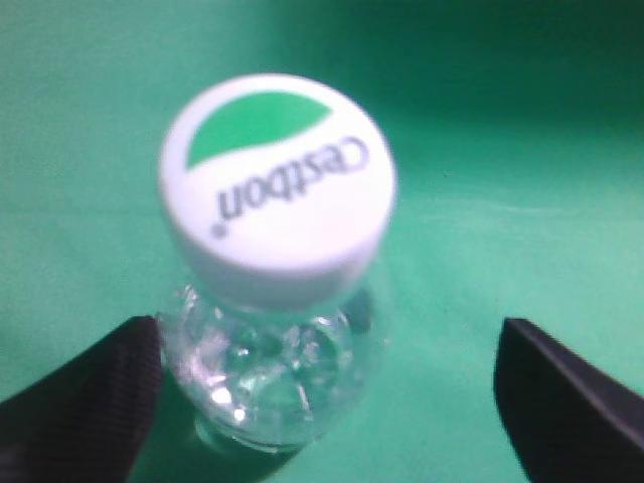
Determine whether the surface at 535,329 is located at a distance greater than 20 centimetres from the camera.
no
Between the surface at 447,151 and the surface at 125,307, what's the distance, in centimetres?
It comes to 19.6 centimetres.
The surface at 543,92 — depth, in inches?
The surface at 543,92 sits about 12.6 inches away.
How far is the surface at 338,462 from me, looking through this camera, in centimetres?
I'd estimate 21.5 centimetres.
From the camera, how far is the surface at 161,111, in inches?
11.7 inches from the camera.
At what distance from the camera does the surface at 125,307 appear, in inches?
Estimated at 9.5 inches.
